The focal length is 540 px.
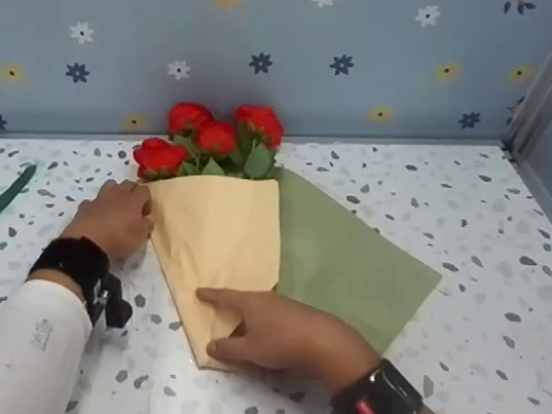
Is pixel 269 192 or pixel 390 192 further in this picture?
pixel 390 192

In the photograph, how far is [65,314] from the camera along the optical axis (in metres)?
0.500

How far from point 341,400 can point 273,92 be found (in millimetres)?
518

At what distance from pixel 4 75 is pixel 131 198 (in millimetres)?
325

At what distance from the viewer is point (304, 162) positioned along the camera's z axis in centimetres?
90.4

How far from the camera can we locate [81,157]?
32.75 inches

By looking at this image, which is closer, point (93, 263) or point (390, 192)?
point (93, 263)

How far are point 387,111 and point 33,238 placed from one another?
2.034ft

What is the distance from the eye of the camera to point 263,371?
24.93 inches

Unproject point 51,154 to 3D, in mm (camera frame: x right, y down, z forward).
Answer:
(-359, -83, 825)

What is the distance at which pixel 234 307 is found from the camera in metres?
0.650

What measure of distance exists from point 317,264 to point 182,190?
0.704 feet

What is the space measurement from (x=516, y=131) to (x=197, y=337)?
27.76 inches

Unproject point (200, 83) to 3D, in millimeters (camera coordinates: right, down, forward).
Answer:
(-122, -202, 868)

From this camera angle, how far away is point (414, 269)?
2.600ft

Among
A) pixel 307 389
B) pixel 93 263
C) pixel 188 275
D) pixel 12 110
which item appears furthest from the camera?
pixel 12 110

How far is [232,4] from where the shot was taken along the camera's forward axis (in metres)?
0.778

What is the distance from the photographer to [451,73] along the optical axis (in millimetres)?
933

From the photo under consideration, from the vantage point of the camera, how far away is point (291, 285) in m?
0.743

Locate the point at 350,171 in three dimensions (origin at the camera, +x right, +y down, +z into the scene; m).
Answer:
(0.117, -0.059, 0.905)

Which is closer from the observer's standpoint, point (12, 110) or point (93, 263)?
point (93, 263)

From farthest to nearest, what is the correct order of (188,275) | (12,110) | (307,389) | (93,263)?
1. (12,110)
2. (188,275)
3. (307,389)
4. (93,263)

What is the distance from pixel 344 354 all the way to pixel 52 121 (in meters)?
0.618
